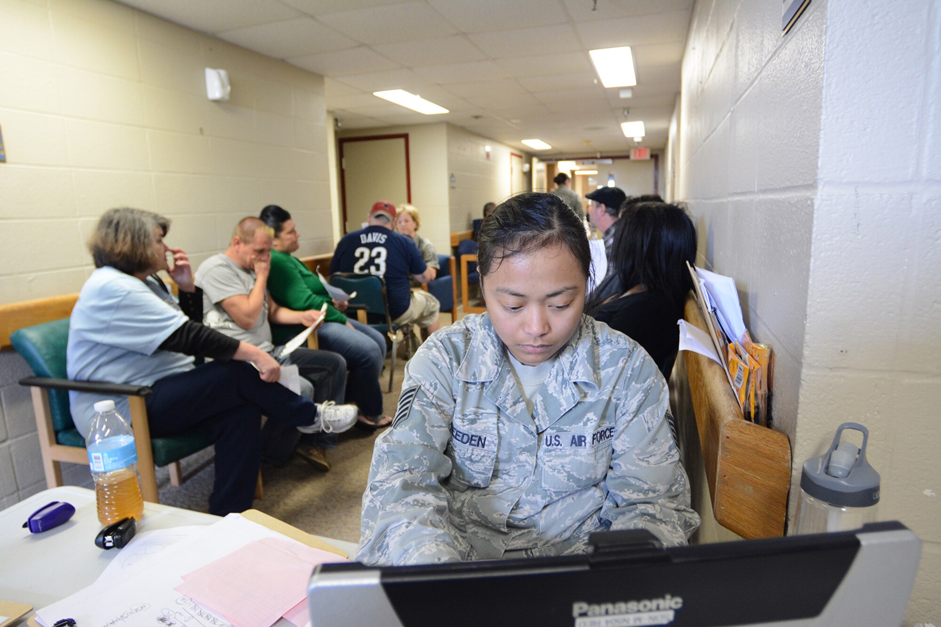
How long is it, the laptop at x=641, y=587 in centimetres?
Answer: 32.5 centimeters
